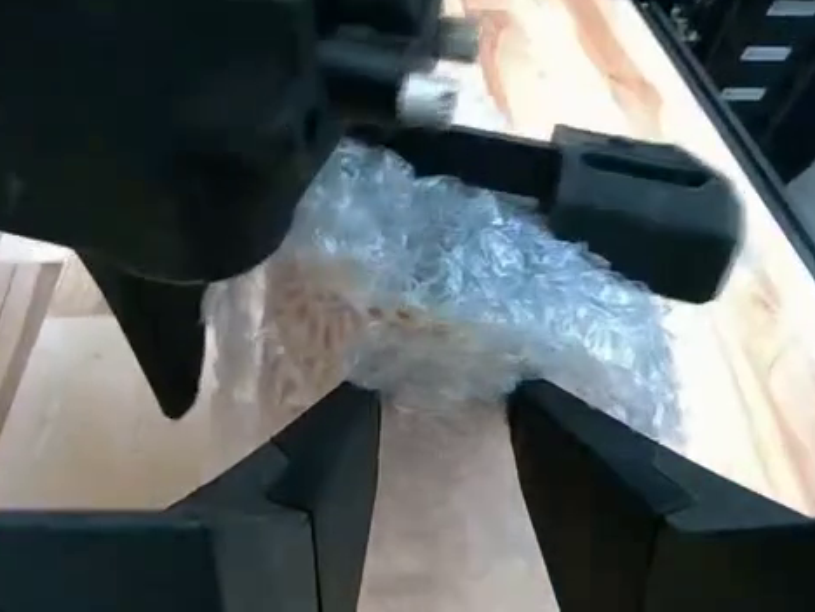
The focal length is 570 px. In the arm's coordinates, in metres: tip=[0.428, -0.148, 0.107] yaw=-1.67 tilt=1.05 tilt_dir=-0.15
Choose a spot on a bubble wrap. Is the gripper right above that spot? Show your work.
Bubble wrap: at (436, 304)
Spot straight below the gripper: (452, 404)
Gap right in the picture ≈ -0.005 m
Gap up in the picture ≈ 0.004 m
Picture right, in the arm's axes = (cos(yaw), sin(yaw)) = (cos(-1.67), sin(-1.67)) = (-0.099, -0.995)
Picture up, in the arm's axes = (-sin(yaw), cos(yaw)) = (0.995, -0.099)
Move = gap right * picture right + gap up * picture up = -0.005 * (-0.099, -0.995) + 0.004 * (0.995, -0.099) = (0.004, 0.005) m
New position = tip + move = (0.428, -0.148) + (0.004, 0.005) = (0.432, -0.143) m
Length of the move = sqrt(0.004^2 + 0.005^2) = 0.006 m
Lined up (within 0.02 m)? 0.006 < 0.02, so yes
